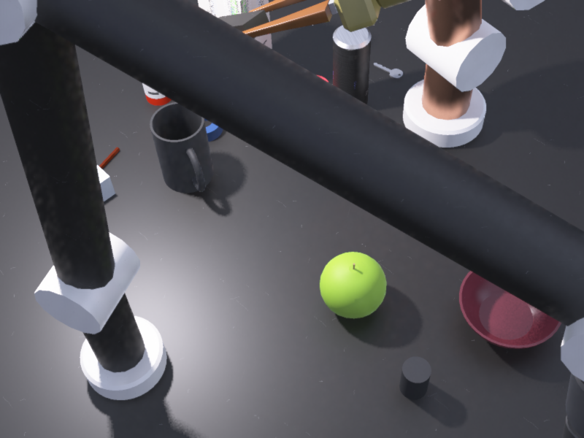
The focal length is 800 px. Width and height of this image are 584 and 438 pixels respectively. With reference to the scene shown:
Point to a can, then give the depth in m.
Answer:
(352, 61), 1.118 m

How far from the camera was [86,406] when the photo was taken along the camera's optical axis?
3.105ft

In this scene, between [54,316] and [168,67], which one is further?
[54,316]

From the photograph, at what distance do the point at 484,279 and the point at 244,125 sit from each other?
609mm

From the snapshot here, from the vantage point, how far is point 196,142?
106.0 cm

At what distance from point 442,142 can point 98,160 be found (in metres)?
0.498

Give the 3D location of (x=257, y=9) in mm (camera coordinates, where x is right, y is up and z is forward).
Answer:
(-36, 215, 823)

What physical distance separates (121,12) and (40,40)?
0.080m

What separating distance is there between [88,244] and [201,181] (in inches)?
14.01

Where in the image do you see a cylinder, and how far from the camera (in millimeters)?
(415, 377), 902 millimeters

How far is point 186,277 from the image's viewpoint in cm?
104.7

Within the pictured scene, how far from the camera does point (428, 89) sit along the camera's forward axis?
1123 millimetres

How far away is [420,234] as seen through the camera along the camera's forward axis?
489 millimetres

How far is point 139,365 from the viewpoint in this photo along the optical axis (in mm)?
937

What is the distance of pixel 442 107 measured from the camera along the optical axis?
3.699ft

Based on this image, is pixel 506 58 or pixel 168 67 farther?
pixel 506 58

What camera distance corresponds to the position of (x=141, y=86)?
49.52 inches

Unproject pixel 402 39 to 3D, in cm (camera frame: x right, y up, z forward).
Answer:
(17.9, 29.0, 129.8)

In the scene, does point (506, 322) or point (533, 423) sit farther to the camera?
point (506, 322)

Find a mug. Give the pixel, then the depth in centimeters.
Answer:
[184, 152], 106.0 centimeters

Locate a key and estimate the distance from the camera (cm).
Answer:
(392, 72), 125.0 cm
